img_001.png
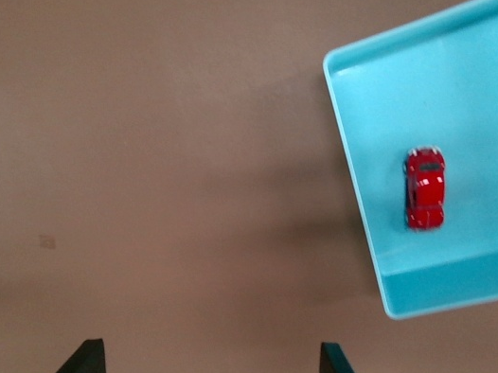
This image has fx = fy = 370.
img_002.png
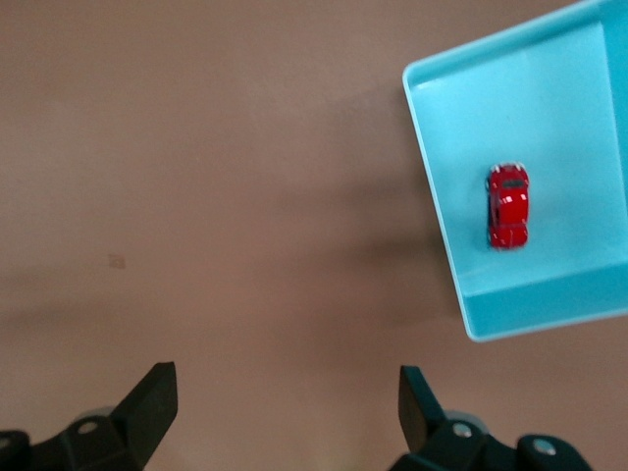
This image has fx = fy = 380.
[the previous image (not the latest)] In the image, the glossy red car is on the right.
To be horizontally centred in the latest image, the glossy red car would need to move left.
